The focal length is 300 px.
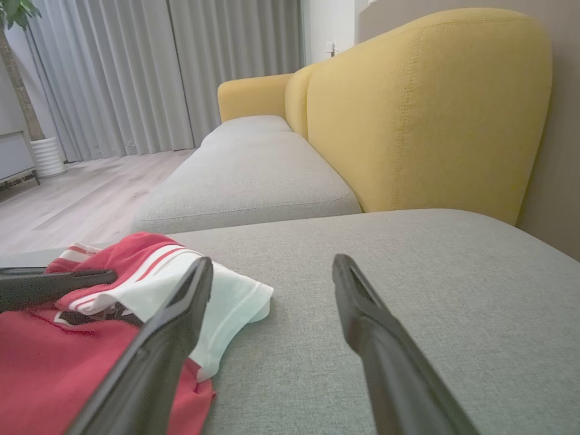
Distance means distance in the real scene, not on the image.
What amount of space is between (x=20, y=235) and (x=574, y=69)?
7.357 ft

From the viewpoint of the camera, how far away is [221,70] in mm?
3488

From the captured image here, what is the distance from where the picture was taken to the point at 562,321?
0.257 m

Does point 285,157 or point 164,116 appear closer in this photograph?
point 285,157

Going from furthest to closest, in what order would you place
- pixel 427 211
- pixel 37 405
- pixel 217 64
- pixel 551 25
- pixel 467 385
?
pixel 217 64, pixel 551 25, pixel 427 211, pixel 467 385, pixel 37 405

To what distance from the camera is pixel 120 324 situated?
185 millimetres

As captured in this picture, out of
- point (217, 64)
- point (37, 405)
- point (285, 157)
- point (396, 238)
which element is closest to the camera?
point (37, 405)

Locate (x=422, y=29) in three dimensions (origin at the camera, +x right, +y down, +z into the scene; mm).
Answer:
(230, -329, 558)

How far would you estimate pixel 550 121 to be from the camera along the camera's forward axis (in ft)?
1.995

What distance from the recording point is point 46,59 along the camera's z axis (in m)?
3.182

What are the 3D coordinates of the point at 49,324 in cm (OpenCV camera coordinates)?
(-15.9, 7.0, 17.8)

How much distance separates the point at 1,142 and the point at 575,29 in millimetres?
3396

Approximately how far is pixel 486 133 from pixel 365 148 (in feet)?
0.766

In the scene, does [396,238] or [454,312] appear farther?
[396,238]

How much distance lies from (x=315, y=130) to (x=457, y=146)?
84.5 centimetres

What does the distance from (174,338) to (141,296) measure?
0.136m

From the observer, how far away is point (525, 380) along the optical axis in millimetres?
206

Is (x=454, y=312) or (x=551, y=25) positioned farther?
(x=551, y=25)

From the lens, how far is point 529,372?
0.695 ft

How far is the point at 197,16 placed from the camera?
323.9 centimetres

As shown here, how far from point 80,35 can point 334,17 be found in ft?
9.221

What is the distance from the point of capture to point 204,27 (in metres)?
3.288

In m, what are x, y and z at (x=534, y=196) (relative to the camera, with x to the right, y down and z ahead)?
(0.508, -0.044, 0.648)
